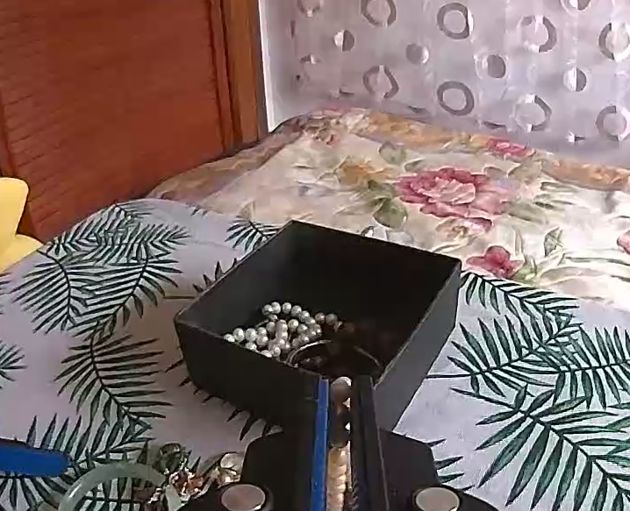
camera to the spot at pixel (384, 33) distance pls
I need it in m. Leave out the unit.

2.10

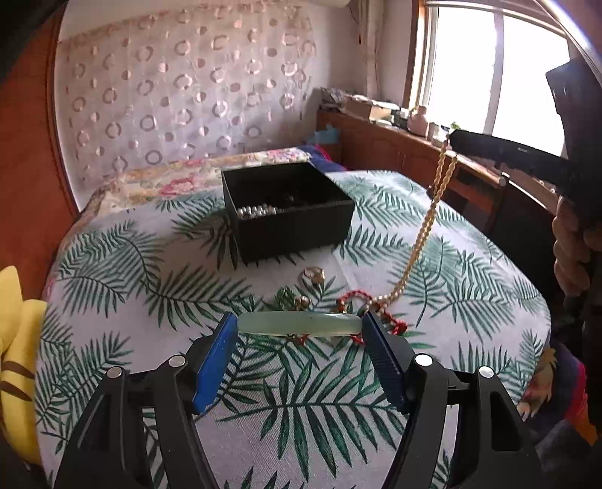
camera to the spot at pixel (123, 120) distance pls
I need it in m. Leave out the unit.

1.22

